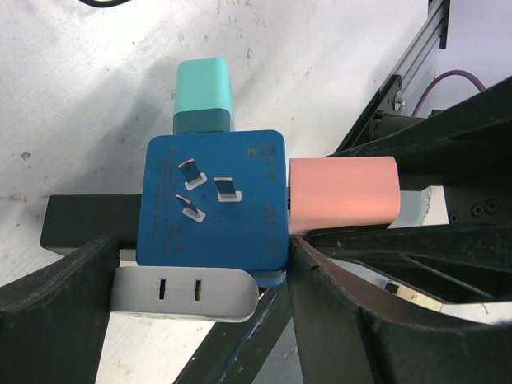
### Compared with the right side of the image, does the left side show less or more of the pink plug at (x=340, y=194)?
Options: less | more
less

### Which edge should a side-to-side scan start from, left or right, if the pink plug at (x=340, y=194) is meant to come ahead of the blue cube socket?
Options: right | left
right

